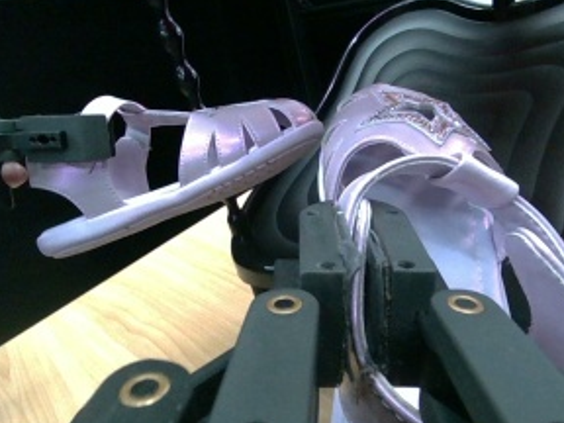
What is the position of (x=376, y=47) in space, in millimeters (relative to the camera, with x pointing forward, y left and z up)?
(391, -89, 153)

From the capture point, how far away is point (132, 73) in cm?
116.4

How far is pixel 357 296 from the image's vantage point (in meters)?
0.09

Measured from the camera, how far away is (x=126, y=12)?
111.9cm

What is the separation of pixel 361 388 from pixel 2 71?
45.01 inches

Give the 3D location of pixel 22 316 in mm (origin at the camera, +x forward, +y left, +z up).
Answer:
(1050, 612, -249)

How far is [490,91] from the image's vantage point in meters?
0.29

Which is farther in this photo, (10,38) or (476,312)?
(10,38)

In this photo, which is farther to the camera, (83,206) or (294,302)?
(83,206)

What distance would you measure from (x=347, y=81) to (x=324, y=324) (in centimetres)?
34.8

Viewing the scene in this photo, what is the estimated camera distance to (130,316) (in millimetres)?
473

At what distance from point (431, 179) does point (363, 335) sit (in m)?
0.06

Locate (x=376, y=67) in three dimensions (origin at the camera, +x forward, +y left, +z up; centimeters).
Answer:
(37.6, -8.6, 12.9)

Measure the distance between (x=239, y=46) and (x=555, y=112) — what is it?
1291mm

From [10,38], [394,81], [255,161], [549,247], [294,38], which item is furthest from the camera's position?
[294,38]

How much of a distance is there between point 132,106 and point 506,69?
25.2cm

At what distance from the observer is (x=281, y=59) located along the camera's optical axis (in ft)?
4.94

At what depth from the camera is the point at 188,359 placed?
391mm

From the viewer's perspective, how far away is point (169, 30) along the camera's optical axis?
0.887ft

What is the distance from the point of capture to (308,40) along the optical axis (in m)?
1.42

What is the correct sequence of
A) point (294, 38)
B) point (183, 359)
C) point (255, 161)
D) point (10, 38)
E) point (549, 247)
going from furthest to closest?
point (294, 38), point (10, 38), point (183, 359), point (255, 161), point (549, 247)

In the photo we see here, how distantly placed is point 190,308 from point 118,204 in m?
0.24

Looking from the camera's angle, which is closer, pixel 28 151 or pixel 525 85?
pixel 28 151
